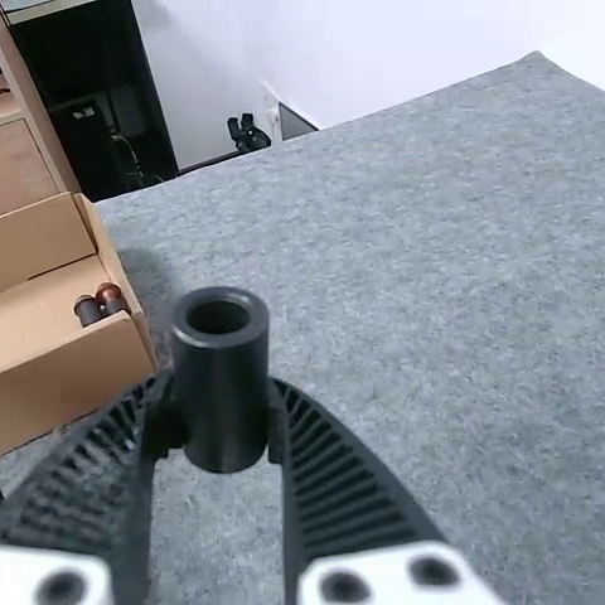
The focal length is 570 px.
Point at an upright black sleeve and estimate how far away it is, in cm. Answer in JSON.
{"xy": [219, 373], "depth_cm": 11.4}
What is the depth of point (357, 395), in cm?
36.0
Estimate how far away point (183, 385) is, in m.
0.12
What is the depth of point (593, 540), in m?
0.28
